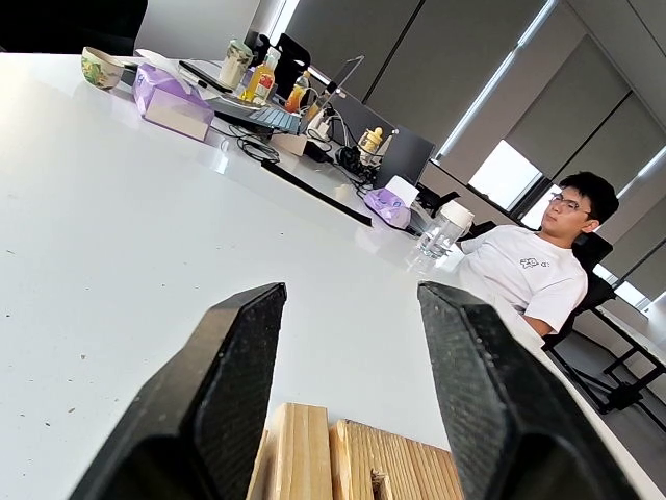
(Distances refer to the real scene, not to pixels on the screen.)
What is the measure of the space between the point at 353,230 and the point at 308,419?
482 mm

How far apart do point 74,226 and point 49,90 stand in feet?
0.948

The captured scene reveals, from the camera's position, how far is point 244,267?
333mm

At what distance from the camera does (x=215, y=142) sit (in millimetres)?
599

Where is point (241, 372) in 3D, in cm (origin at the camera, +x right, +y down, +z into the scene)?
(-2.2, 2.2, 6.9)

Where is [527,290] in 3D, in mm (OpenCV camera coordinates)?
(616, 67, 1066)

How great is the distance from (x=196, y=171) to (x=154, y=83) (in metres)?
0.161

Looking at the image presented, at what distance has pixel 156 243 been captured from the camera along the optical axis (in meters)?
0.286

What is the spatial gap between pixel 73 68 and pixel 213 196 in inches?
13.32

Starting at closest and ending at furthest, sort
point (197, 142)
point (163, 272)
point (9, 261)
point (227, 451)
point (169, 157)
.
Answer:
point (227, 451) → point (9, 261) → point (163, 272) → point (169, 157) → point (197, 142)

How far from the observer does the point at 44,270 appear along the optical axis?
20.4 centimetres

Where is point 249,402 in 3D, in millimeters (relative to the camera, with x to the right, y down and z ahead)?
(-22, 30, 72)

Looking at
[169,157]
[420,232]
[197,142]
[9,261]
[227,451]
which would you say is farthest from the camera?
[420,232]

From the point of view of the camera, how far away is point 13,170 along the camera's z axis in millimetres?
254

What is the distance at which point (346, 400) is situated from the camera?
265 mm

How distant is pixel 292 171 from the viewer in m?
0.743

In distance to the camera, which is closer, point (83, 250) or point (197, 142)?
point (83, 250)

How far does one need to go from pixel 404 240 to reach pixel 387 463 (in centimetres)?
67.6

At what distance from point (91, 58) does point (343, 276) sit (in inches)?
19.21

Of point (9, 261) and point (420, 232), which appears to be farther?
point (420, 232)

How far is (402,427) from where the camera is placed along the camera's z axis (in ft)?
0.911

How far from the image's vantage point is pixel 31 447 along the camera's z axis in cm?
13.6
